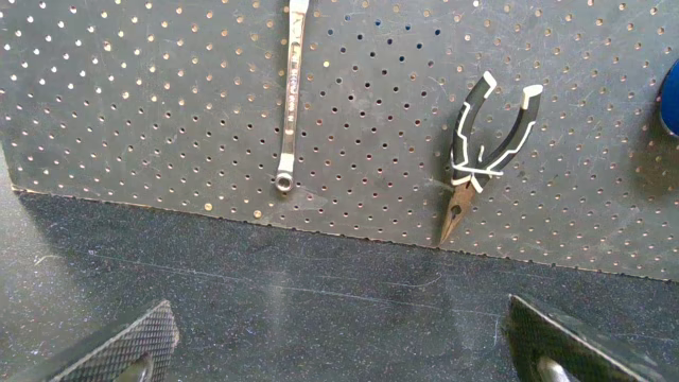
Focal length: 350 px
- the slim wrench vert. offset from the tool axis, wrist cam (millimetres): up: 66
- the pliers at (474, 169) side-to-side offset relative to the gripper (millimetres): right: 111
- hand lateral shift for the slim wrench (millimetres): left: 46
- remaining stroke from the fingertips to the grey perforated pegboard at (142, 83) (millimetres): 247
- in-plane offset from the tool axis to the grey perforated pegboard (millimetres): left: 193, up: 23
